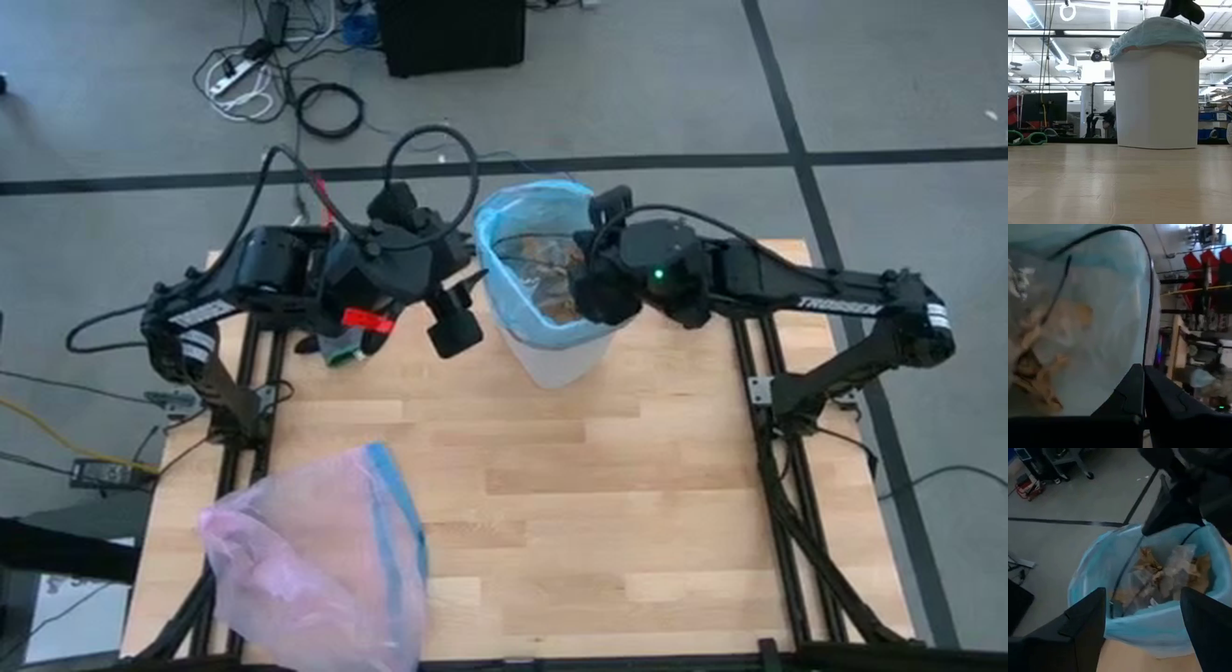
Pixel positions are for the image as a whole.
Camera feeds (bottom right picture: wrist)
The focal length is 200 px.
Query: left or right of the gripper, the trash at 1166,572?
Result: right
Query: Tool tip moves 400 mm along its heading. Still short of the trash at 1166,572 afterwards?
Result: nope
